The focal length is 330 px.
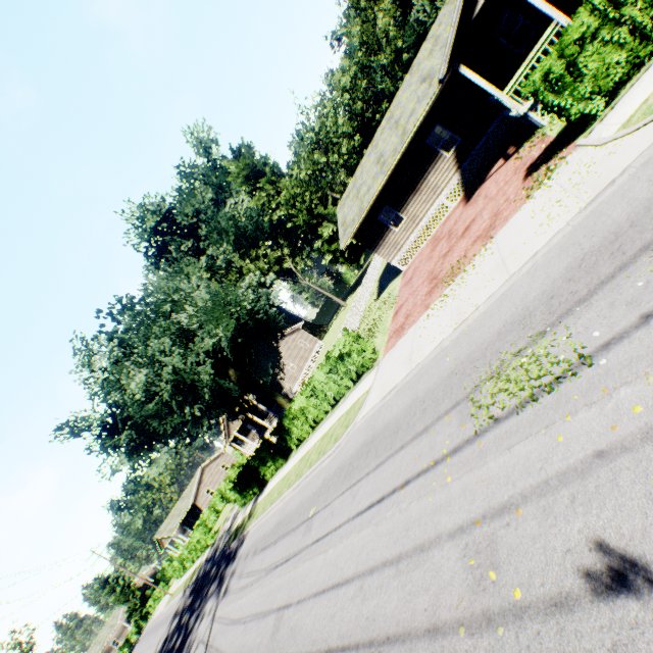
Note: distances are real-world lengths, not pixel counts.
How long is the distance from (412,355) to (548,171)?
6.95m

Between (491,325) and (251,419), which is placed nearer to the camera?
(491,325)

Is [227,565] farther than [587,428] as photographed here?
Yes

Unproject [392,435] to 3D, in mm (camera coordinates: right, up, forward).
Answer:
(1901, -3138, 9430)

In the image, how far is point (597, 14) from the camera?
25.7 feet

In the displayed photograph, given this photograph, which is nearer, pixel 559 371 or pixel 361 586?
pixel 559 371

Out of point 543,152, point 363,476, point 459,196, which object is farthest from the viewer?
point 459,196

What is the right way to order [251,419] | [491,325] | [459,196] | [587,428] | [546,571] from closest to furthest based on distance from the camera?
[546,571], [587,428], [491,325], [459,196], [251,419]

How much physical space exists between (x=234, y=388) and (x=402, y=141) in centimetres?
1588

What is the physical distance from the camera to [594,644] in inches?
118

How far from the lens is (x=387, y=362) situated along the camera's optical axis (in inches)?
545

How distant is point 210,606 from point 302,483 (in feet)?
34.4

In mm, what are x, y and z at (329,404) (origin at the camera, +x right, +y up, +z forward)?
(147, -4486, 18766)

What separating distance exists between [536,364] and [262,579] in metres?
13.3

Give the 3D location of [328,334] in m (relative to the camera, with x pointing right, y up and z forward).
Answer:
(0.25, -1.27, 54.28)

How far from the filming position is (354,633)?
608cm

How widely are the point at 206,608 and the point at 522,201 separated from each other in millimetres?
26180

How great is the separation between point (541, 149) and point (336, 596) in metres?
15.0

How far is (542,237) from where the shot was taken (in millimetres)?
7965

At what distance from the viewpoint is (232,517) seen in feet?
107

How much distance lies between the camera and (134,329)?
52.8ft

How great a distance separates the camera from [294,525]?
512 inches

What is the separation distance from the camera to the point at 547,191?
9148 mm
